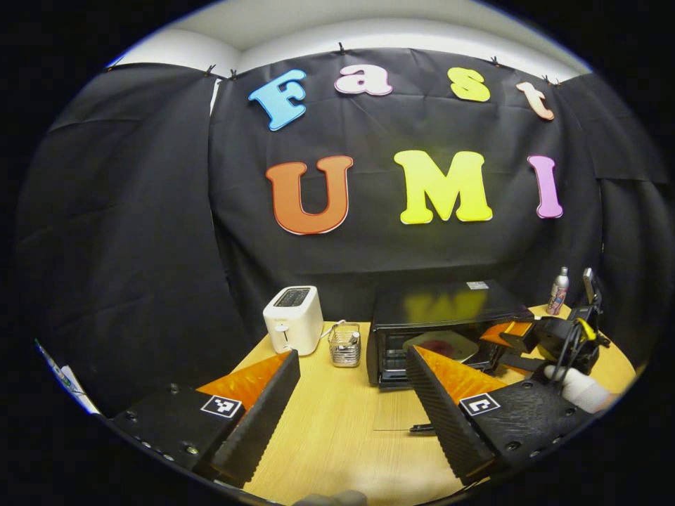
Tell me how far into the scene pixel (217, 190) sits, measured from the camera. Answer in metres.
Around 0.702 m.
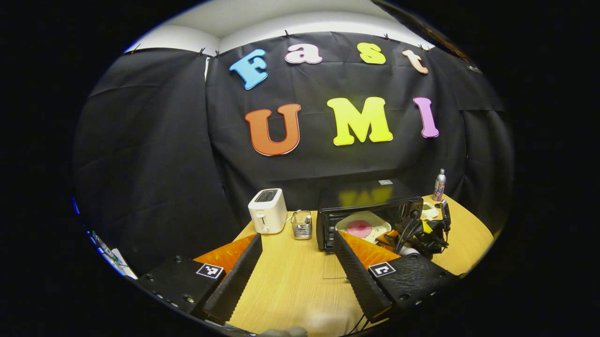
Tell me how far into the scene pixel (315, 206) sits, measured from the camera. Answer in metres.
Around 0.786 m.
